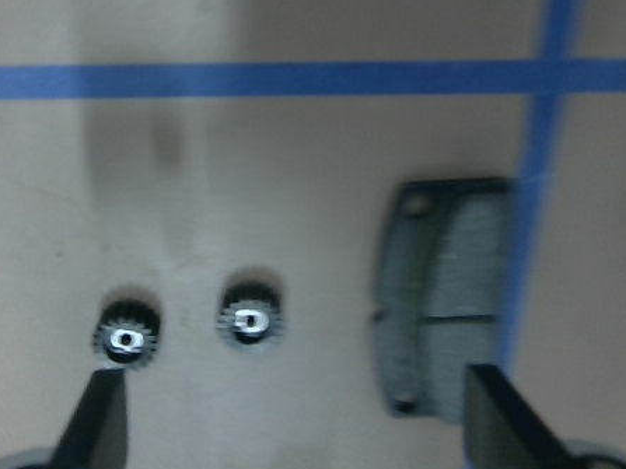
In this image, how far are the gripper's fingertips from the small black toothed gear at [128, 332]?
7.7 centimetres

